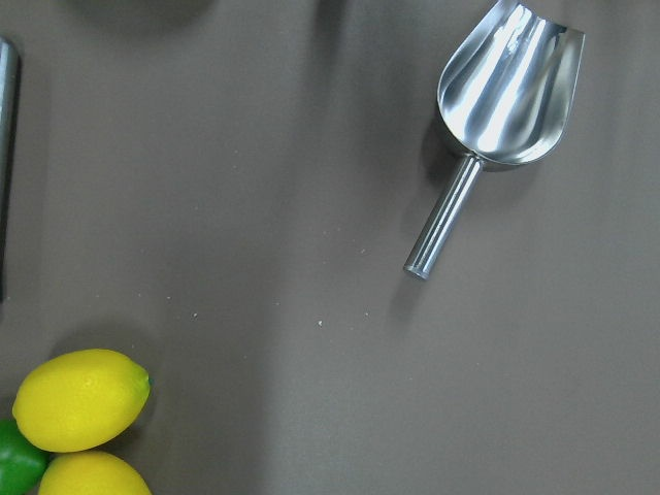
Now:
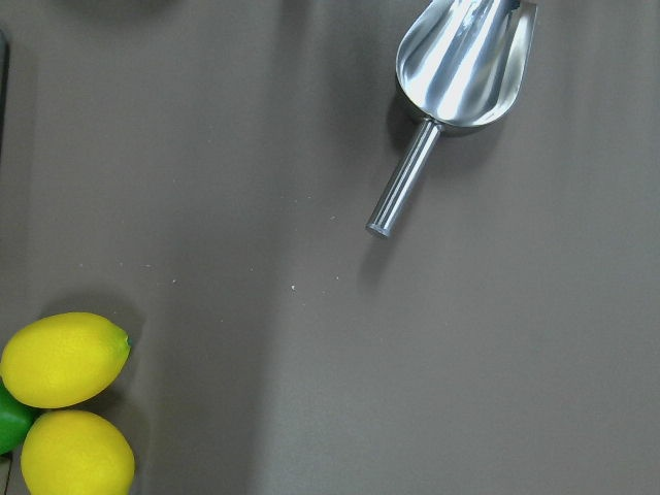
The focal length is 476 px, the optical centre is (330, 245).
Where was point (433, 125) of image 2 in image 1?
[475, 161]
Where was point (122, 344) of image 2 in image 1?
[143, 385]
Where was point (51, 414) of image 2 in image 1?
[68, 457]
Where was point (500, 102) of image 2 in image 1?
[544, 137]
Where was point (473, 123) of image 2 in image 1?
[516, 157]
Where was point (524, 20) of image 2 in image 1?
[570, 48]
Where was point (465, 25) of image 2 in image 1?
[510, 50]
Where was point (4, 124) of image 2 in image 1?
[16, 144]
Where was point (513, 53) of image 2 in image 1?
[558, 82]
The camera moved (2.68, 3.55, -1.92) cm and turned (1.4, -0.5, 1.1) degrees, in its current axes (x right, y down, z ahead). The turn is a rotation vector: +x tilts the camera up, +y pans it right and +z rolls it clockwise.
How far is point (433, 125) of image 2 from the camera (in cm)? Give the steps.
In image 1: (475, 161)
Lens distortion: small
Without the rotation = (475, 161) rotated by (-1.4, 0.5, -1.1) degrees = (477, 170)
Disparity in y = 170 - 125 = 45 px
Pixels from centre = 170 - 245 = -75 px
Depth = (focal length * move down - pixels from centre * move ahead) / disparity = (476 * 3.55 - (-75) * (-1.92)) / 45 = (1689.8 - 144) / 45 = 1545.8 / 45 = 34.4 cm
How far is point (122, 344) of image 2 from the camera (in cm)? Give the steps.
In image 1: (143, 385)
Lens distortion: small
Without the rotation = (143, 385) rotated by (-1.4, 0.5, -1.1) degrees = (149, 401)
Disparity in y = 401 - 344 = 57 px
Pixels from centre = 401 - 245 = 156 px
Depth = (focal length * move down - pixels from centre * move ahead) / disparity = (476 * 3.55 - 156 * (-1.92)) / 57 = (1689.8 - (-299.52)) / 57 = 1989.32 / 57 = 34.9 cm
